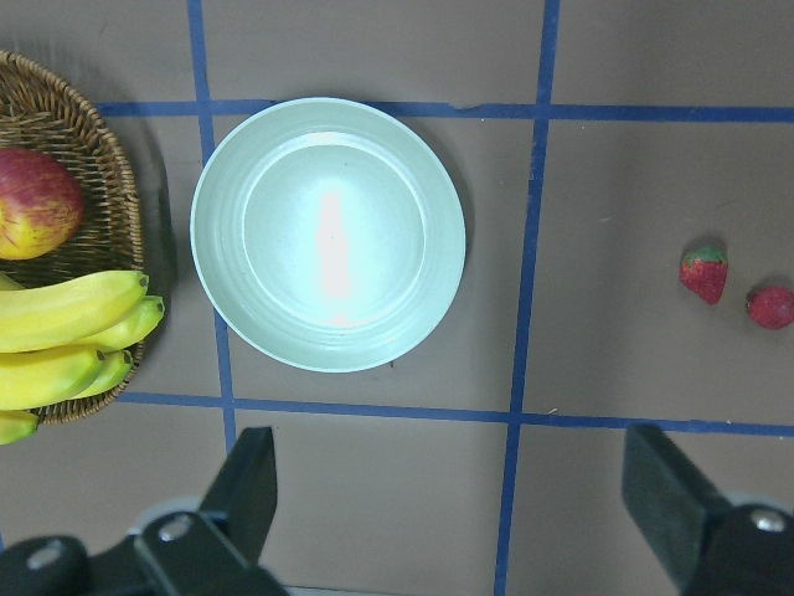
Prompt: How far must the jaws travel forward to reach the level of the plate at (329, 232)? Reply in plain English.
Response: Looking down the gripper's axis, the fingertips are behind the plate at (329, 232) by 11.0 inches.

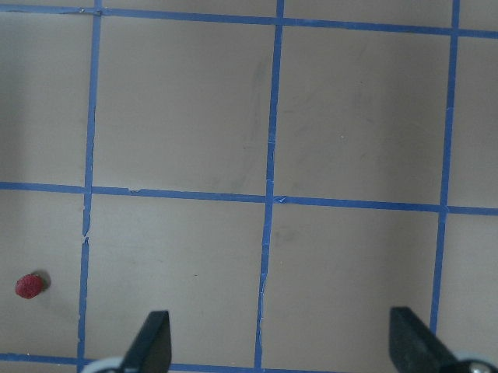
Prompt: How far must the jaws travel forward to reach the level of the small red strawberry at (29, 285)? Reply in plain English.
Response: Looking down the gripper's axis, the fingertips are behind the small red strawberry at (29, 285) by 11.7 inches.

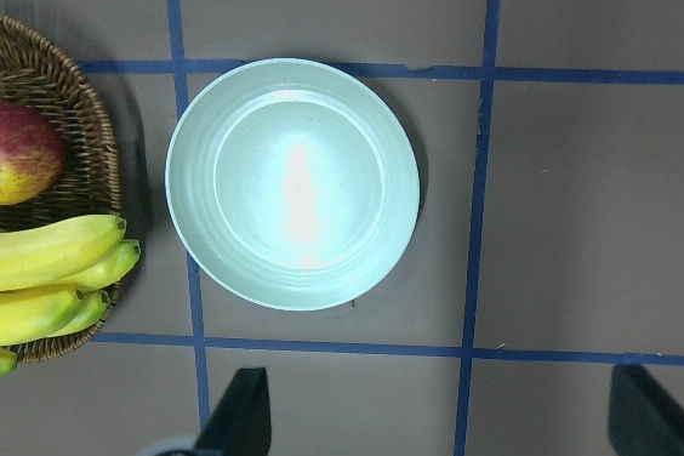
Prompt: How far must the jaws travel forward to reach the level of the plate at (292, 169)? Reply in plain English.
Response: Looking down the gripper's axis, the fingertips are behind the plate at (292, 169) by 12.0 inches.

